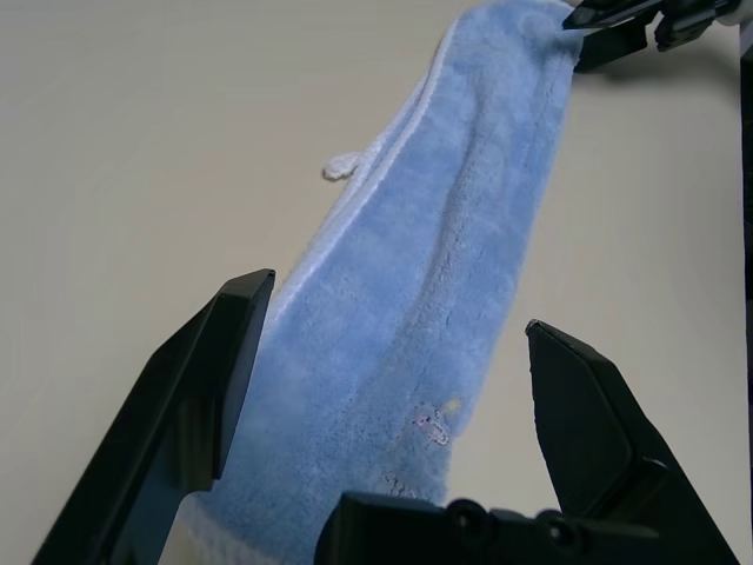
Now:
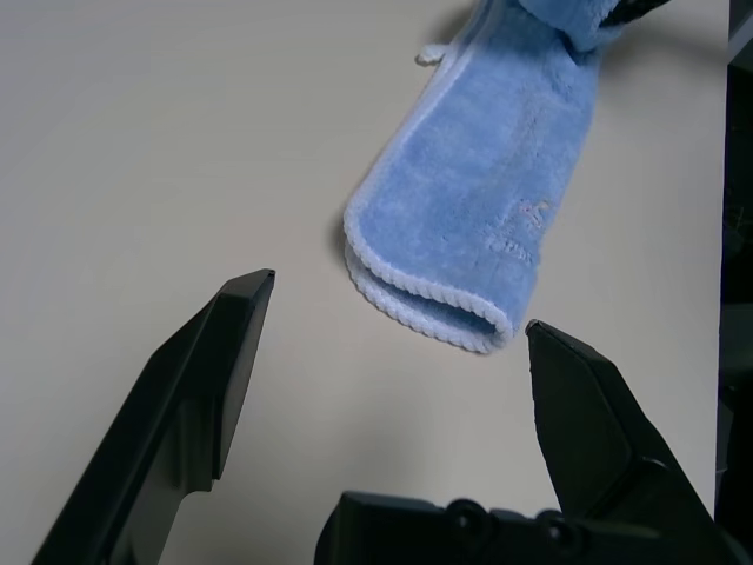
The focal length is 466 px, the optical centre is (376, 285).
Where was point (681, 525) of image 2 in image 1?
on the gripper
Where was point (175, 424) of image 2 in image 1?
on the gripper
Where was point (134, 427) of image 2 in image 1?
on the gripper
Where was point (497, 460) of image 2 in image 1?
out of view
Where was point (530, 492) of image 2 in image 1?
out of view
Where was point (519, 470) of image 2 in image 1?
out of view
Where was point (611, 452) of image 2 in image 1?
on the gripper
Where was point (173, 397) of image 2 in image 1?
on the gripper
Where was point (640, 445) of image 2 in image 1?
on the gripper
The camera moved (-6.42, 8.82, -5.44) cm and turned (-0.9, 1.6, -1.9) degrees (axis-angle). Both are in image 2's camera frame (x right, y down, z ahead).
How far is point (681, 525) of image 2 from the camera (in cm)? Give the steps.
Same point in image 1: it moves with the camera, so can't triangulate
Depth by eye ≈ 7.3 cm
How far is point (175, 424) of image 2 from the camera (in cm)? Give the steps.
Same point in image 1: it moves with the camera, so can't triangulate
Depth by eye ≈ 7.6 cm
